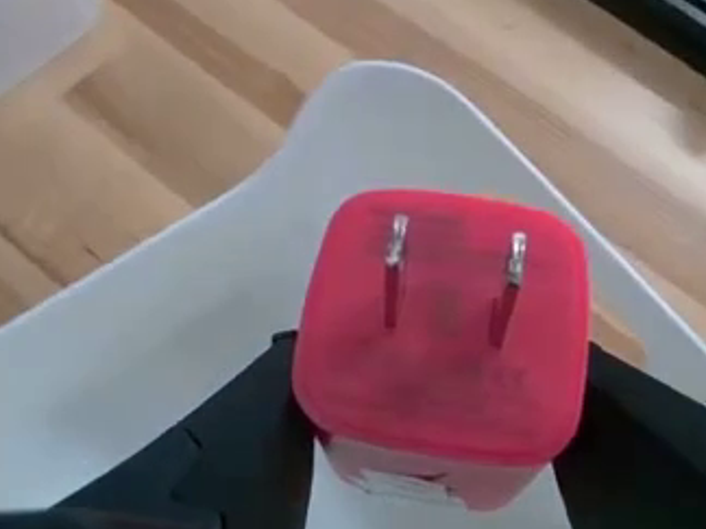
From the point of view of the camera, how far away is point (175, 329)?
21.0cm

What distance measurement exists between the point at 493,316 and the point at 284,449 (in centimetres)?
2.8

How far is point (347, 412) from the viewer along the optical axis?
0.08m

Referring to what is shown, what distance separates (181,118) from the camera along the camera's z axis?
0.793 feet

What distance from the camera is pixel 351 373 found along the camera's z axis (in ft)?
0.25

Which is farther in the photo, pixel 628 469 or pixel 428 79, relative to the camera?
pixel 428 79

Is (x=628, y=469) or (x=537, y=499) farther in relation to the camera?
(x=537, y=499)

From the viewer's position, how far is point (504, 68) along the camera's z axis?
0.891ft

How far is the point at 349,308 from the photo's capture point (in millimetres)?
80

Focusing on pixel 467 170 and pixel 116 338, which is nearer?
pixel 467 170

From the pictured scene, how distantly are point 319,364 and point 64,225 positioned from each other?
0.17 meters

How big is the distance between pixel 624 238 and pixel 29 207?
0.647 ft

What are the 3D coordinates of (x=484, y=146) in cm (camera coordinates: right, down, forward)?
(3.0, -2.7, 16.2)

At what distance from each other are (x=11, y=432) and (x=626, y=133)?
9.03 inches

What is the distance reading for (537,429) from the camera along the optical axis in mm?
73

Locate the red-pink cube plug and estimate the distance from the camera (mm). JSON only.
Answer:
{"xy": [443, 336], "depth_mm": 77}

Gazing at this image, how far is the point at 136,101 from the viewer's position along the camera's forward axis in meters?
0.24

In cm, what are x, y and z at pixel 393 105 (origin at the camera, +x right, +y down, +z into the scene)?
(1.0, -3.9, 17.1)
